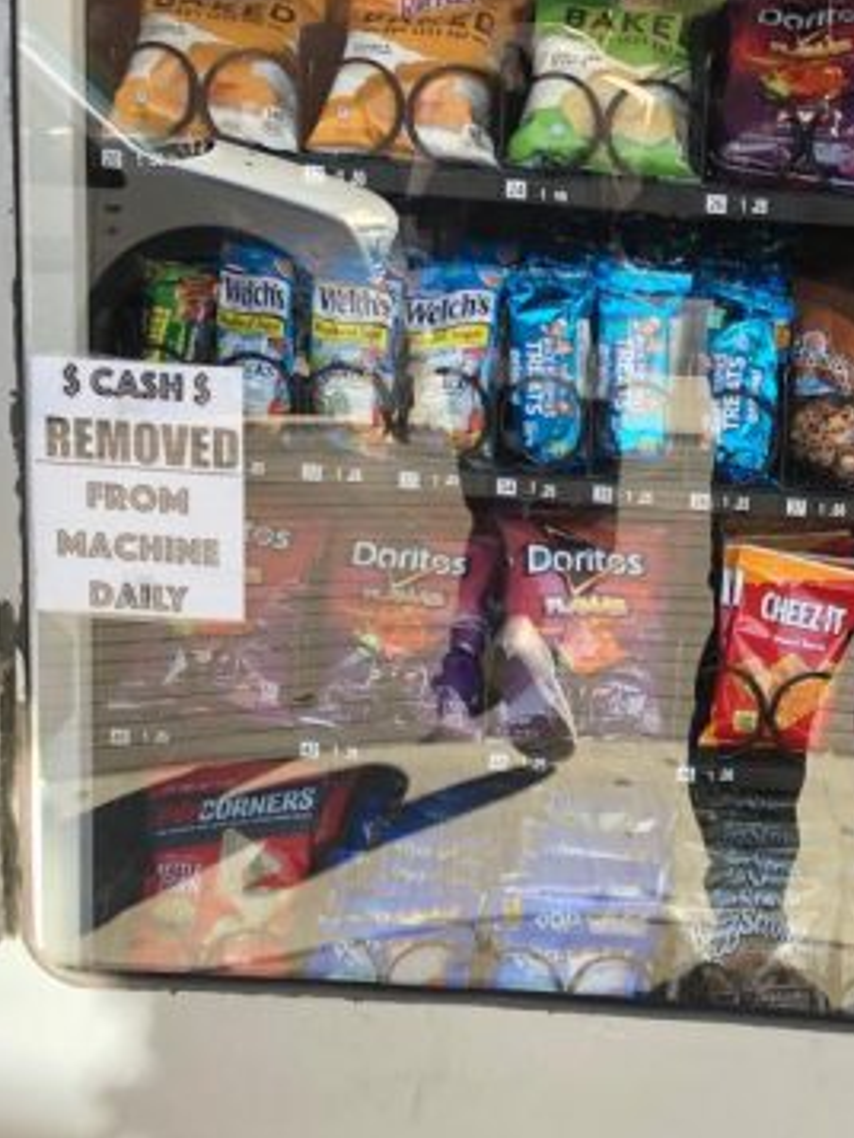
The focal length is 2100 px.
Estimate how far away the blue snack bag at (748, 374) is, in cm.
177.0
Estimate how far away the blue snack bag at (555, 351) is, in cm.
176.2
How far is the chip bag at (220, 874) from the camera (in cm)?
176.9
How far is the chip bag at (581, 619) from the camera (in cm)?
185.4
